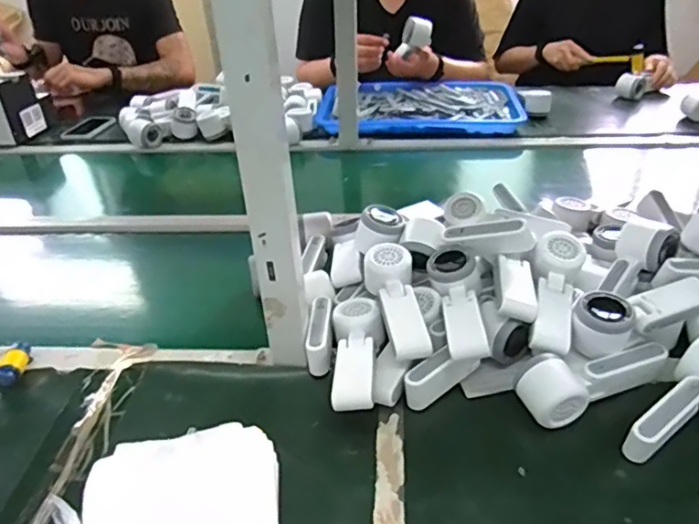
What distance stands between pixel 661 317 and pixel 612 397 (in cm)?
10.0

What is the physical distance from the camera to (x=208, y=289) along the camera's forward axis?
2.456 meters

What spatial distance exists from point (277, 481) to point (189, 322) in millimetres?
2130

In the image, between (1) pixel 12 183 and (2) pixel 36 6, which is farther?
(2) pixel 36 6

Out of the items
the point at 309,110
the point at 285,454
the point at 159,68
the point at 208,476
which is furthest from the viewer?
the point at 159,68

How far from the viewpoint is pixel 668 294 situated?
24.31 inches

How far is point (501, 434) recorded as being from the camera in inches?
21.92

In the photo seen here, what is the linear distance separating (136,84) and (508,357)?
53.30 inches

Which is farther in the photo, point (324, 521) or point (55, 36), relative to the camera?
point (55, 36)

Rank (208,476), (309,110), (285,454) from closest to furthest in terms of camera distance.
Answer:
(208,476) < (285,454) < (309,110)

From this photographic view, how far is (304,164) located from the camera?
4.180 ft

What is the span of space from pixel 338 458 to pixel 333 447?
13 mm

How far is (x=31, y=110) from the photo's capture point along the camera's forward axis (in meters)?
1.334

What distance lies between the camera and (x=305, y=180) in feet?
4.145

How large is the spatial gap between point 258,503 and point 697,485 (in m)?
0.395

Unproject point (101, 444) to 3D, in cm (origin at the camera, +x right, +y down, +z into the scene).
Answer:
(-24.9, 18.4, 56.0)

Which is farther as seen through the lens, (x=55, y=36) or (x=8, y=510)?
(x=55, y=36)

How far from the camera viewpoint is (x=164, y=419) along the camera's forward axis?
0.587 metres

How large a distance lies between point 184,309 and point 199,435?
2076 mm

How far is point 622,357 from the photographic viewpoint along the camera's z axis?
22.69 inches

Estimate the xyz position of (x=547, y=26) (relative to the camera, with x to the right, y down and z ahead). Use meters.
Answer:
(0.612, -0.729, 1.716)

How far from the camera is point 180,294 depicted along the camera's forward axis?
2471 mm

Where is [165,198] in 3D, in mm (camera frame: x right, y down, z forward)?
(-621, -215, 1882)
